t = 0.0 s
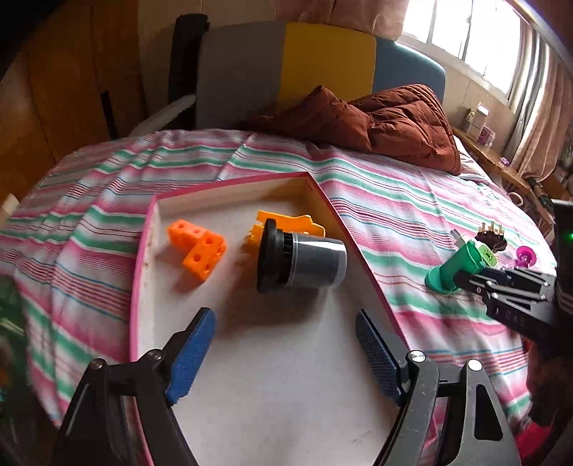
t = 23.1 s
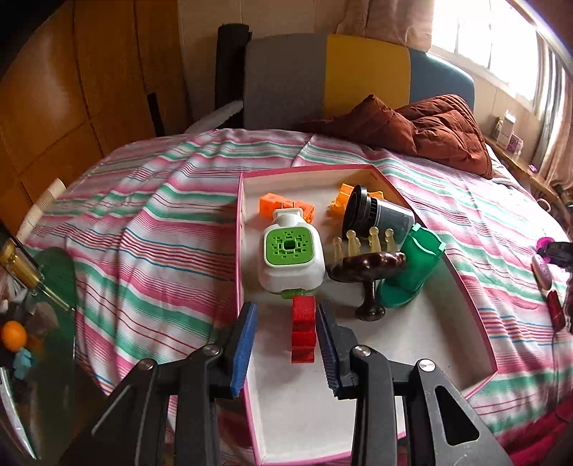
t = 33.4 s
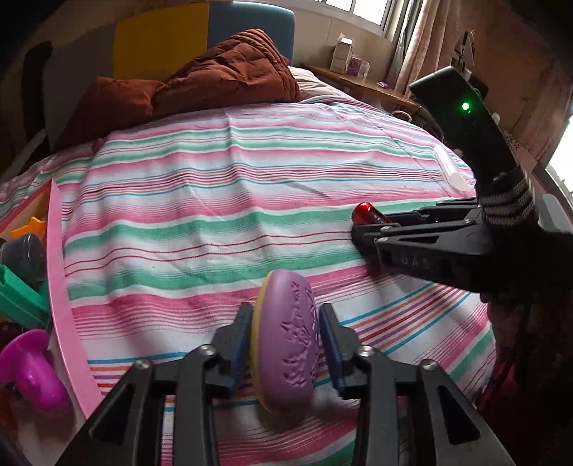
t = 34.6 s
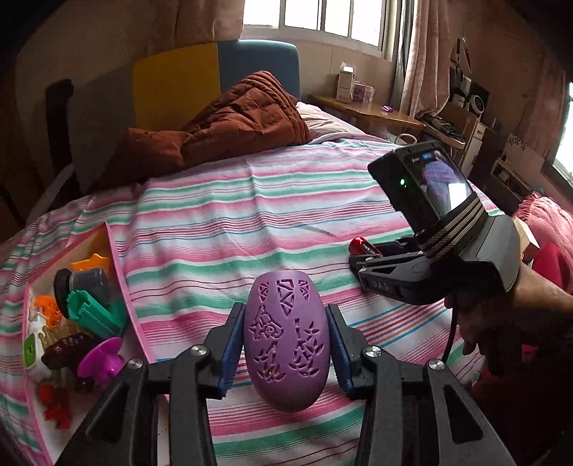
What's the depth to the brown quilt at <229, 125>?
39.4 centimetres
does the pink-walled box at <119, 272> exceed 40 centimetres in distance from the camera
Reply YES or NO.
NO
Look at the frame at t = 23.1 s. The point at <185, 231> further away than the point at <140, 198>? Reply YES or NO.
NO
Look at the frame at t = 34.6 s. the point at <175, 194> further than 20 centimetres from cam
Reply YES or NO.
YES
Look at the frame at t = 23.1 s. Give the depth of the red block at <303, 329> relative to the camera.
13.5 centimetres
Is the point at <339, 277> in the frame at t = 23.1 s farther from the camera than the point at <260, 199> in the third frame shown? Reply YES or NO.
NO
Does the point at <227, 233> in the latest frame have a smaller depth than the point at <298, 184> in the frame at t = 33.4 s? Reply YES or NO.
NO
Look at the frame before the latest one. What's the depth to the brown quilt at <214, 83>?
28.5 centimetres
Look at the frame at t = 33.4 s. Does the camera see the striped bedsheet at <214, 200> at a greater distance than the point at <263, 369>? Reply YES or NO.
YES
